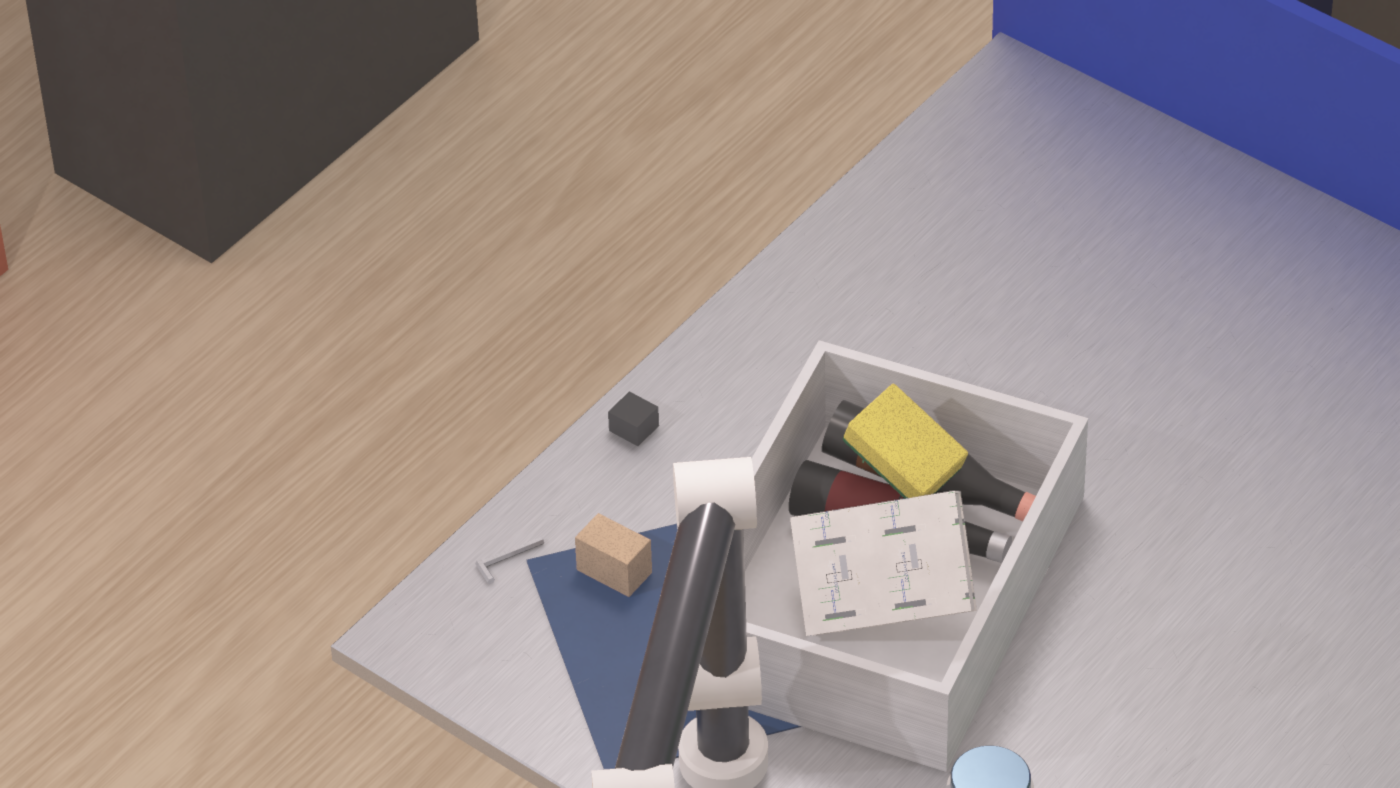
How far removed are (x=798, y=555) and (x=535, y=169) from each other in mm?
1481

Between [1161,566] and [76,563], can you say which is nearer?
[1161,566]

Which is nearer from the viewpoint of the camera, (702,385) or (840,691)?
(840,691)

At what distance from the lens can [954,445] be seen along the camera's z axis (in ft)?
15.828

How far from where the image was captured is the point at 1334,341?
5.092 m

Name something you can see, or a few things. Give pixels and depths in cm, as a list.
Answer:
- block [633, 418]: 499.6 cm
- box [613, 554]: 483.0 cm

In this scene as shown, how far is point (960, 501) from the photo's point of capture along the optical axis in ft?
15.625

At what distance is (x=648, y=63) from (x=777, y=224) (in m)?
0.355

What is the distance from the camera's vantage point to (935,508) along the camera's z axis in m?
4.753

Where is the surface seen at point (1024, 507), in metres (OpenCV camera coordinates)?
(0.335, 0.117, 4.856)

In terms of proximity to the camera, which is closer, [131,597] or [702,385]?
[702,385]

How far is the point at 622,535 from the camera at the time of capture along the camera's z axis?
484.8 centimetres

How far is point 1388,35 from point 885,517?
1.189 metres

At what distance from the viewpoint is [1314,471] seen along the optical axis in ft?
16.279

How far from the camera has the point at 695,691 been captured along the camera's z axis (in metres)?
4.569

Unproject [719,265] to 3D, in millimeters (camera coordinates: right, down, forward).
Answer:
(25, -165, 6044)

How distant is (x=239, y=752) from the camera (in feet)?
18.065

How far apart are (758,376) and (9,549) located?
44.80 inches
